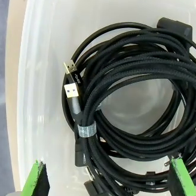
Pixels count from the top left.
Prompt: So how far away from us is the point at (168, 51) in this picture?
Response: 21 centimetres

Prompt: What's the range from the camera to the tub at (37, 69)?
Response: 17 centimetres

Prompt: How far do you reckon the point at (8, 94) is from the tub at (37, 69)?
Response: 13 centimetres

Prompt: depth from camera for the point at (81, 89)
Response: 21 centimetres

Prompt: How far away does the point at (103, 162) sit from the point where this was shot?
Response: 20 centimetres

Prompt: Compute the norm of the vector from the point at (103, 162) to the point at (81, 89).
Response: 7 centimetres

Prompt: The point at (65, 131) closer than 50 centimetres to the lens? (yes/no)
Response: yes

Prompt: Judge whether the point at (157, 119) lies more than 10 centimetres away from the camera. (yes/no)
Response: yes

